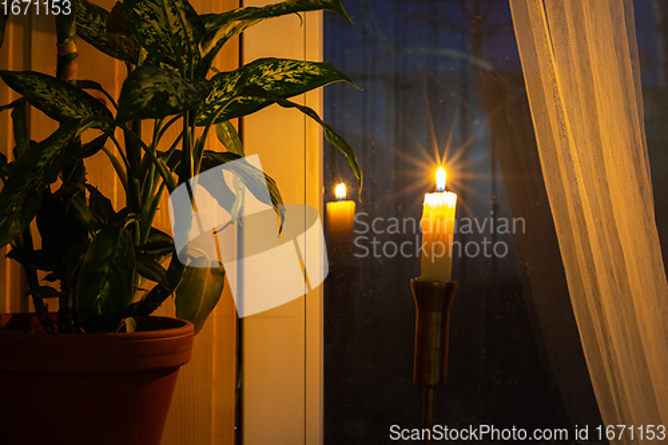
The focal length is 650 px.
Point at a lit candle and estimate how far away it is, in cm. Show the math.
Location: (437, 231)
Opposite edges: (434, 279), (441, 167)
Size in pixels = √((441 - 434)² + (279 - 167)²) = 112 px
Real size ≈ 7.3 cm
Distance = focal length · real size / size in pixels = 650 · 7.3 / 112 = 42.4 cm
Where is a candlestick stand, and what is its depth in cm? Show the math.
Location: (432, 341)
Opposite edges: (428, 442), (433, 282)
Size in pixels = √((433 - 428)² + (442 - 282)²) = 160 px
Real size ≈ 10.4 cm
Distance = focal length · real size / size in pixels = 650 · 10.4 / 160 = 42.2 cm
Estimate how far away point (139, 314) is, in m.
0.40
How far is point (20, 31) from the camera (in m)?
0.52
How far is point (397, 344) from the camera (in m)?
0.57
